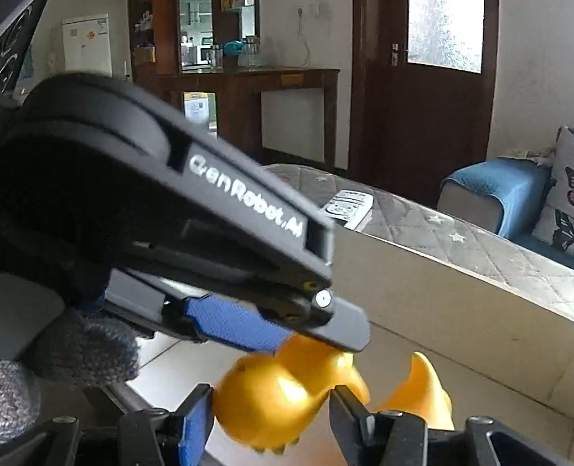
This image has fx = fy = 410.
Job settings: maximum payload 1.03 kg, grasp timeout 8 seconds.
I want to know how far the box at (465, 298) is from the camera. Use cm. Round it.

24 cm

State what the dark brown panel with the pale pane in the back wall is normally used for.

It is a door, used to enter or leave the room or close it off.

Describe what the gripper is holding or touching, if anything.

The gripper is touching a shiny, rounded yellow-orange object.

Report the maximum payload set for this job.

The maximum payload is 1.03 kg.

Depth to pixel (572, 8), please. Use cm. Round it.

110 cm

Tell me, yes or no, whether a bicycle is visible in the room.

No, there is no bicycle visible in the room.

